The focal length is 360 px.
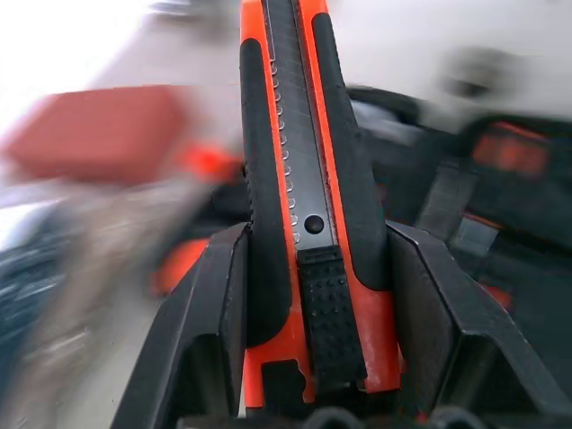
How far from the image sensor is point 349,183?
0.088 metres

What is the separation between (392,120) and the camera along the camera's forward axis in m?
0.303

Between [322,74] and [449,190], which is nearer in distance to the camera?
[322,74]

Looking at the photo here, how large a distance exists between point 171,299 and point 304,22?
90mm

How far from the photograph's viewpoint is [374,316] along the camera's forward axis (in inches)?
3.06

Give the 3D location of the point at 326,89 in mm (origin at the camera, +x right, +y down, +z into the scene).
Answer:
(11, -35, 98)

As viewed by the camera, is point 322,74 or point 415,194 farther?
point 415,194

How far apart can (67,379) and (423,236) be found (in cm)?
27.3

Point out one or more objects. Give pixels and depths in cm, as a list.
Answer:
- orange-black utility knife [299,135]: 9.4 cm

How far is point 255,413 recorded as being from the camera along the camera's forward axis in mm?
72

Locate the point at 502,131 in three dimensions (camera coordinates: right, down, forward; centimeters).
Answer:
(17.1, -6.6, 27.8)

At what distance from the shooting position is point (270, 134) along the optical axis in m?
0.094

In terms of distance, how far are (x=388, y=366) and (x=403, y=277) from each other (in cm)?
1.9

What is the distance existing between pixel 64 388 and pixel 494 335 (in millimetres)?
285

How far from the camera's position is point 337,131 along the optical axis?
94 mm

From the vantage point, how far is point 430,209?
0.244m

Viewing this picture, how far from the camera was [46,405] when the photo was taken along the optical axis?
24.0cm

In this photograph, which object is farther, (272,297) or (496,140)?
(496,140)
